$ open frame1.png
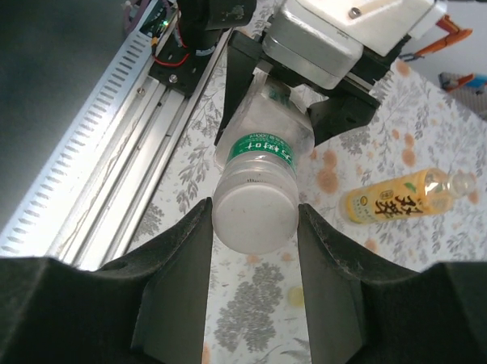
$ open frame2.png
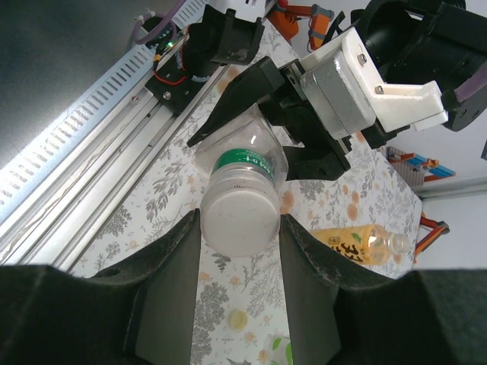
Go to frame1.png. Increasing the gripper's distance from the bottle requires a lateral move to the left.
